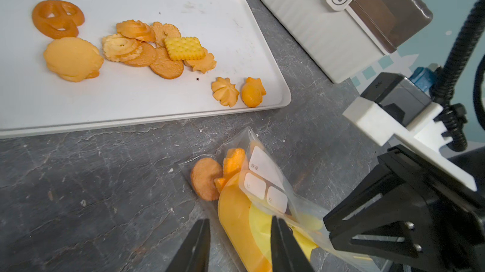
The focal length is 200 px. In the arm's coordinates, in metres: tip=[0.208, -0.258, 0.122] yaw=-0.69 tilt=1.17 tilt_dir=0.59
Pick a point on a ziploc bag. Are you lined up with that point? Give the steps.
Ziploc bag: pixel (258, 195)
Going straight down, the gripper lands at: (166, 246)
Error right in the picture ≈ 0.068 m
Error up in the picture ≈ 0.040 m
Picture right, in the arm's axes = (cos(yaw), sin(yaw)) = (cos(-0.69), sin(-0.69)) = (0.771, -0.637)
Picture up, in the arm's axes = (-sin(yaw), cos(yaw)) = (0.637, 0.771)
Move = error right × picture right + error up × picture up = 0.068 × (0.771, -0.637) + 0.040 × (0.637, 0.771) = (0.078, -0.012) m
New position = tip + move = (0.208, -0.258) + (0.078, -0.012) = (0.286, -0.270) m
Length of the move = √(0.078² + (-0.012)²) = 0.079 m
Lined up (within 0.02 m)? 0.079 ≥ 0.02, so no
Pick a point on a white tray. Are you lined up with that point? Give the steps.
White tray: pixel (8, 98)
Going straight down, the gripper lands at: (166, 246)
Error right in the picture ≈ -0.140 m
Error up in the picture ≈ 0.087 m
Picture right, in the arm's axes = (cos(yaw), sin(yaw)) = (cos(-0.69), sin(-0.69)) = (0.771, -0.637)
Picture up, in the arm's axes = (-sin(yaw), cos(yaw)) = (0.637, 0.771)
Move = error right × picture right + error up × picture up = -0.140 × (0.771, -0.637) + 0.087 × (0.637, 0.771) = (-0.053, 0.156) m
New position = tip + move = (0.208, -0.258) + (-0.053, 0.156) = (0.155, -0.102) m
Length of the move = √((-0.053)² + 0.156²) = 0.165 m
Lined up (within 0.02 m)? 0.165 ≥ 0.02, so no
